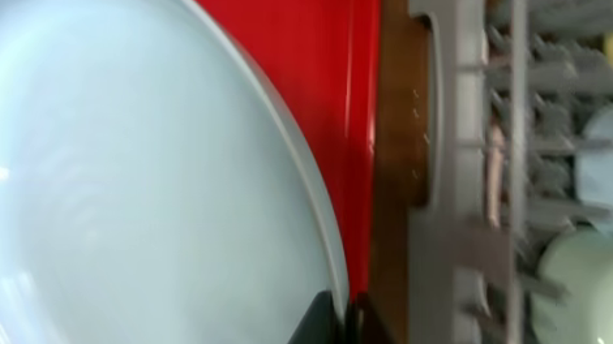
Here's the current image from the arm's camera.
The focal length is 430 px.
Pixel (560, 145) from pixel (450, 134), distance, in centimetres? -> A straight line from pixel (560, 145) to pixel (450, 134) would be 11.8 cm long.
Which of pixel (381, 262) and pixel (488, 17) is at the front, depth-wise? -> Comparing pixel (381, 262) and pixel (488, 17), the smaller distance from the camera belongs to pixel (488, 17).
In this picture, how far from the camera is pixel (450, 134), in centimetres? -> The estimated depth of pixel (450, 134) from the camera is 28.5 cm.
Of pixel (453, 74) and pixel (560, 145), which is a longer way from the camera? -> Of pixel (453, 74) and pixel (560, 145), the more distant from the viewpoint is pixel (560, 145).
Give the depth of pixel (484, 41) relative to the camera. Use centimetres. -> The distance between the lens and pixel (484, 41) is 26.4 cm.
